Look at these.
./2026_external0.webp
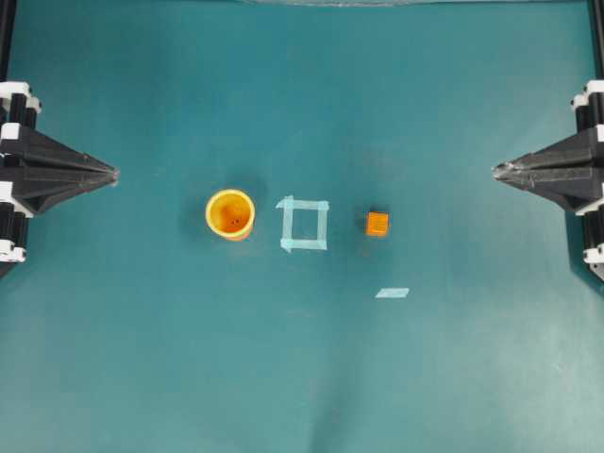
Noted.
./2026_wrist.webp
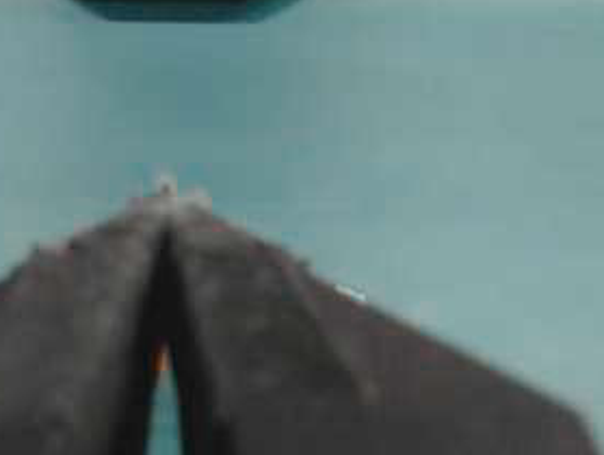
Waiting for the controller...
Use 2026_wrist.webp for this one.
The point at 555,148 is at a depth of 26.7 in.
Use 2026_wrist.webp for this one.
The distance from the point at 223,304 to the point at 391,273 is 19.7 in.
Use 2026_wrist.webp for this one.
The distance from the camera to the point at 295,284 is 3.8 in.
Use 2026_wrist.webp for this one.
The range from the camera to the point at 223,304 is 3.6 in.
